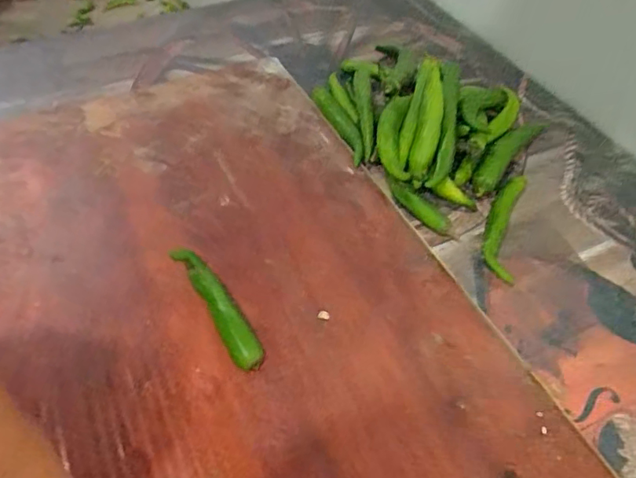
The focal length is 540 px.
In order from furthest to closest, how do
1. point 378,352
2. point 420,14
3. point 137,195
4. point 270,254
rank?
point 420,14 > point 137,195 > point 270,254 > point 378,352

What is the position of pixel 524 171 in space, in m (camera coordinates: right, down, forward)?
(0.226, -0.073, 0.593)

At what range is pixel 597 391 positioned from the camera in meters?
0.42

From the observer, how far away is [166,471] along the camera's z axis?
1.159 feet

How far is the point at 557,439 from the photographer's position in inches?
14.87

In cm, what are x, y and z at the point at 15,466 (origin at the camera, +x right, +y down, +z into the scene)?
(-14.5, 10.9, 25.9)

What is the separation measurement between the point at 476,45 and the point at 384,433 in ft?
2.04

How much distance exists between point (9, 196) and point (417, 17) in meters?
0.58

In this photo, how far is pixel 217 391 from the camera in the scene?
392 mm

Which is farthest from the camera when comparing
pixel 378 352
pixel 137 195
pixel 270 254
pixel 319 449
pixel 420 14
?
pixel 420 14

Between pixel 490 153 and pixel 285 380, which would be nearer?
pixel 285 380

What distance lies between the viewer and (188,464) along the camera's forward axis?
0.36m

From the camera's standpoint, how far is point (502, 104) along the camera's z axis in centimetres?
63.4

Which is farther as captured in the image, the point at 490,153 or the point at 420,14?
the point at 420,14

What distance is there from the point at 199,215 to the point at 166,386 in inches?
6.80

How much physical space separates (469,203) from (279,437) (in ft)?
0.97

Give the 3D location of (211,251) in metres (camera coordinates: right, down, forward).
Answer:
(-0.094, 0.011, 0.476)

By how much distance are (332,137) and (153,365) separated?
0.31m

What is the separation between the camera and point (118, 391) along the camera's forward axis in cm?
38.7

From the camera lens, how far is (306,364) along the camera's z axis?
1.350ft

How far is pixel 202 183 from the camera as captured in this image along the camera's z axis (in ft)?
1.75

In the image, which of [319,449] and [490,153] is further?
[490,153]

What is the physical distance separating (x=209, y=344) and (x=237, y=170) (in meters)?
0.20
